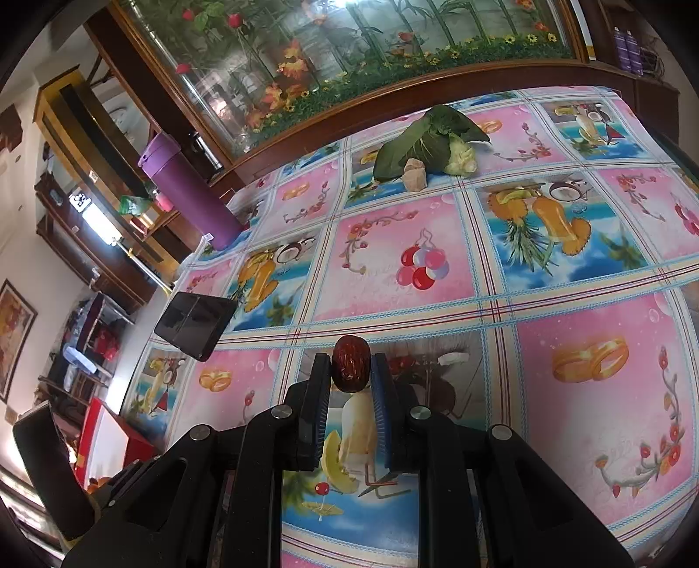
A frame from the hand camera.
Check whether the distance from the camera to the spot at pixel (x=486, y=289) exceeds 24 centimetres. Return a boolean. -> false
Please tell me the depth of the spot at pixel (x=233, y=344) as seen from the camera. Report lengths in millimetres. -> 239 millimetres
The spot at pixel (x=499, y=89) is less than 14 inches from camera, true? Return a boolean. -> false
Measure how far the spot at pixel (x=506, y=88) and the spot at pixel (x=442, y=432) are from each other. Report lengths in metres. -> 1.168 metres
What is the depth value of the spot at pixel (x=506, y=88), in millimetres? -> 664 millimetres
